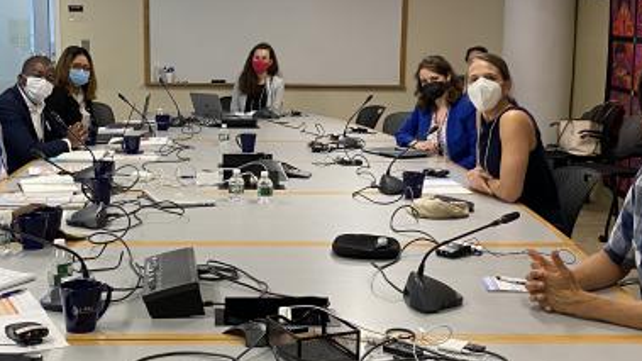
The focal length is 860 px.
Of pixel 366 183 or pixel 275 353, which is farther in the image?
pixel 366 183

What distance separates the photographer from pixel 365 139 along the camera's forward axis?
18.1ft

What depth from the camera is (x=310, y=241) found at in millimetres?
2758

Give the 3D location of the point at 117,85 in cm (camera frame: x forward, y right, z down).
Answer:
(854, -205, -96)

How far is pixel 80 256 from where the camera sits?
7.49ft

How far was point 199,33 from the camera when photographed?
28.0 feet

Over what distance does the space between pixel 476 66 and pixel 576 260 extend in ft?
4.67

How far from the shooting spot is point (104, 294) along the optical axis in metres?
1.98

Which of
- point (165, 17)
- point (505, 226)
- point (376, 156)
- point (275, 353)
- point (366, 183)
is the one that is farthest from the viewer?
point (165, 17)

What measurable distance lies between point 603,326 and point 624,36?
596 centimetres

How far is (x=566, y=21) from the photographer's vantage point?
27.2 ft

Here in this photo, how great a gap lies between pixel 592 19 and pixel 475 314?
6.61 m

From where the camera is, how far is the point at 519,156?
3459mm

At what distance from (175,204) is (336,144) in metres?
1.97

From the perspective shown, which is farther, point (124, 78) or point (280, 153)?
point (124, 78)

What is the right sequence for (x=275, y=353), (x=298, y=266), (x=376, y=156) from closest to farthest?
(x=275, y=353)
(x=298, y=266)
(x=376, y=156)

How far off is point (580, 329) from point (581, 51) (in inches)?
265

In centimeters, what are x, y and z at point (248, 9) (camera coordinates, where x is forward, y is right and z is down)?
(853, -73, -171)

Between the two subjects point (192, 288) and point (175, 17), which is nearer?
point (192, 288)

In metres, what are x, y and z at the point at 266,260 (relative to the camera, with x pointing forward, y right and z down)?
(2.52, -0.16, 0.23)

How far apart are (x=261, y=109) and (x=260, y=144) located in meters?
1.90

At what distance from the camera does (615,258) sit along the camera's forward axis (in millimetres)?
2381

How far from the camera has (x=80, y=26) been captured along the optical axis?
27.5ft
